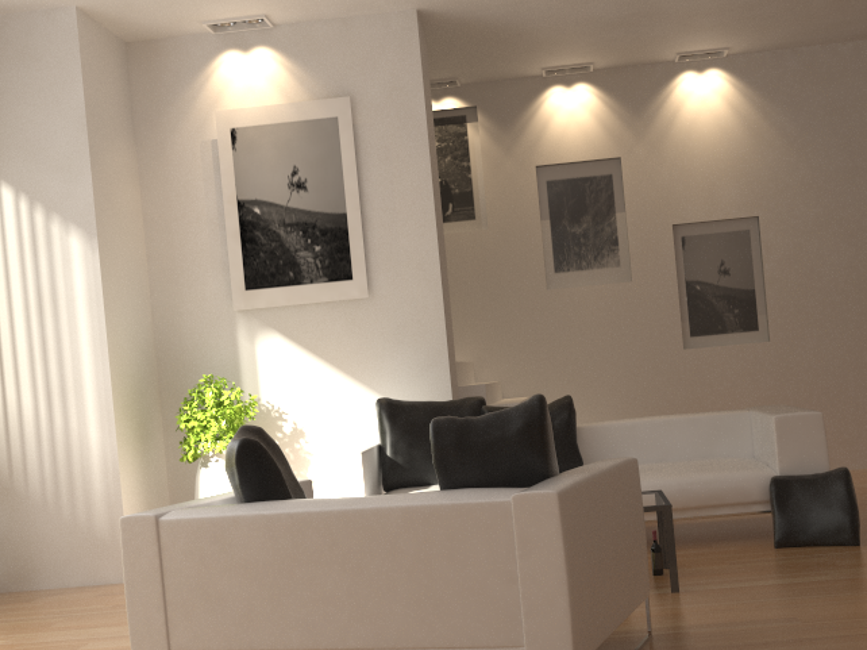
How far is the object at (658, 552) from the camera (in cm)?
630.7
